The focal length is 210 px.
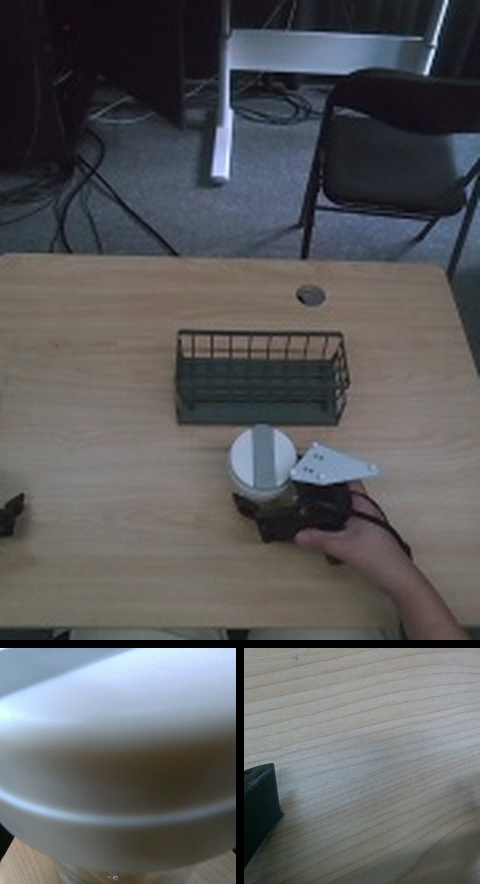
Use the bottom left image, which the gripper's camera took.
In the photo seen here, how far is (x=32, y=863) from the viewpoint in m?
0.124

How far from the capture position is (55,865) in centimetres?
11.9

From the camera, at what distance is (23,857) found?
0.416 ft

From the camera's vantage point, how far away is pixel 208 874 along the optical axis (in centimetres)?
12.2

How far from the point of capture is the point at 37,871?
0.397 ft
